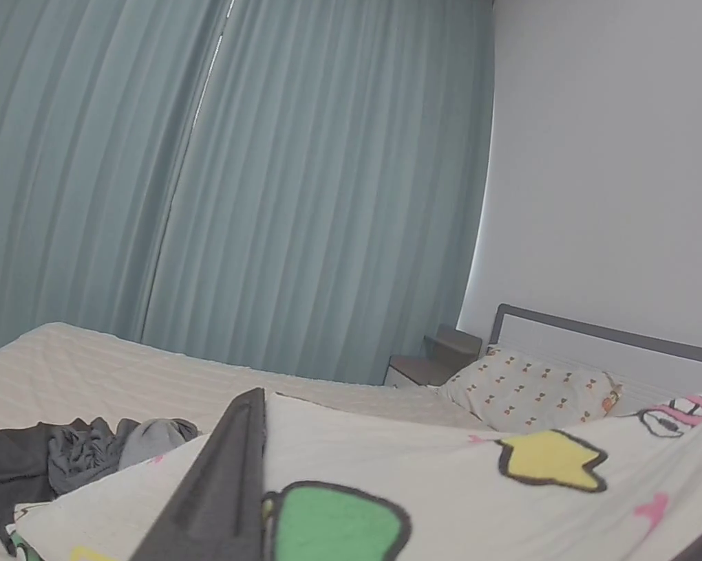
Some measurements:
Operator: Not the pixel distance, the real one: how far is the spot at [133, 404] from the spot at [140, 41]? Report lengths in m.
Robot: 1.54
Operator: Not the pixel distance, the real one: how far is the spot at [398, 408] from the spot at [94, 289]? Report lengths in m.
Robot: 1.35
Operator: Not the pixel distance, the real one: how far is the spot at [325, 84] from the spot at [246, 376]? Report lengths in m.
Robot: 1.40
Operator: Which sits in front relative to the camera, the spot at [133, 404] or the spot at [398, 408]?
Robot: spot at [133, 404]
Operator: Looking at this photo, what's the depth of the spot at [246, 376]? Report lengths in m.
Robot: 1.30
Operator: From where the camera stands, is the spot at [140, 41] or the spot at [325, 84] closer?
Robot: spot at [140, 41]
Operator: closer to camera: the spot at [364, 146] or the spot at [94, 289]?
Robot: spot at [94, 289]
